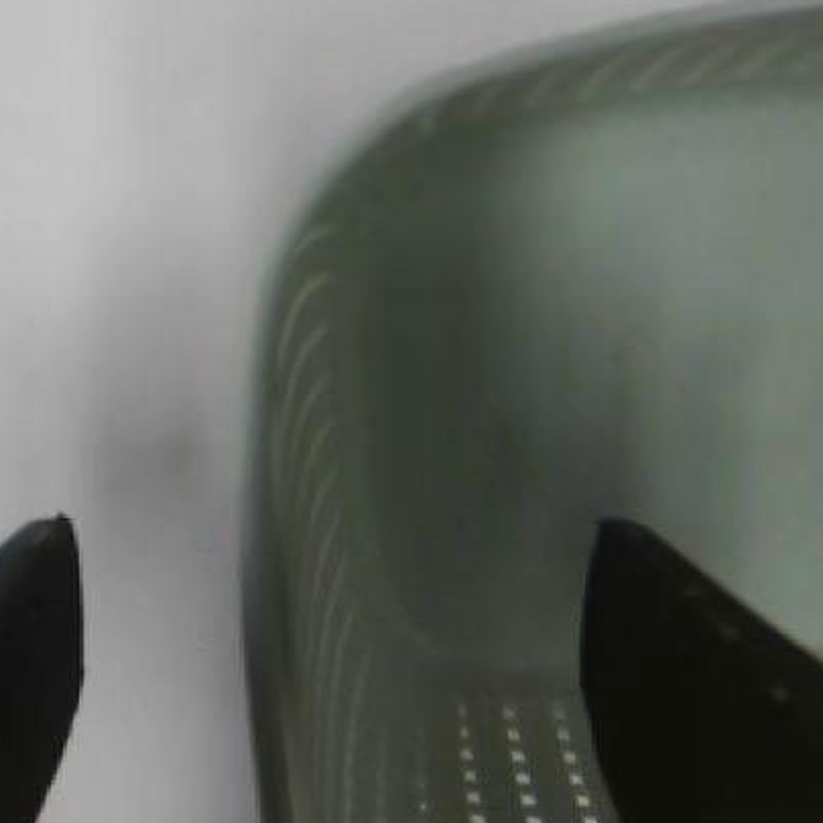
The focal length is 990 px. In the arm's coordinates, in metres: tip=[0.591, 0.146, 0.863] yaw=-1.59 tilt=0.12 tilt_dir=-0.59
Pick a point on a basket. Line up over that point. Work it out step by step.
Basket: pixel (553, 381)
Spot straight below the gripper: (299, 376)
Error right in the image ~ 0.054 m
Error up in the image ~ 0.000 m
Image right, in the arm's axes = (cos(yaw), sin(yaw)) = (cos(-1.59), sin(-1.59)) = (-0.019, -1.000)
Image up, in the arm's axes = (-sin(yaw), cos(yaw)) = (1.000, -0.019)
Move = error right * image right + error up * image up = 0.054 * (-0.019, -1.000) + 0.000 * (1.000, -0.019) = (-0.001, -0.054) m
Goal = tip + move = (0.591, 0.146) + (-0.001, -0.054) = (0.590, 0.092) m
Length of the move = sqrt((-0.001)**2 + (-0.054)**2) = 0.054 m
Lined up before moving (within 0.02 m)? 0.054 >= 0.02, so no
